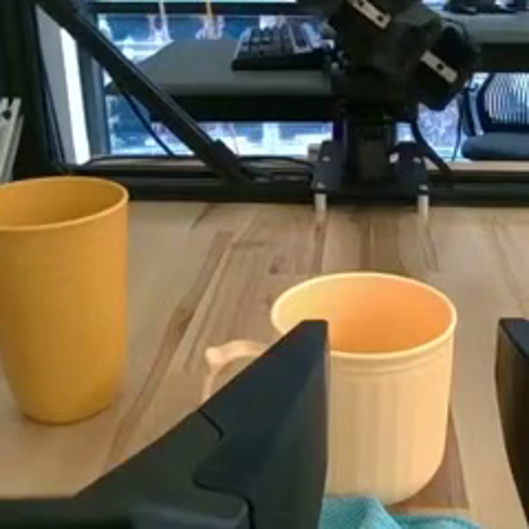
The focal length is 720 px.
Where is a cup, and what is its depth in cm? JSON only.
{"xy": [58, 258], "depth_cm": 35.1}
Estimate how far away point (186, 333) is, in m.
0.502
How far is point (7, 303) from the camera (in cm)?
36.1
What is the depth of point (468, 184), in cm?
79.4
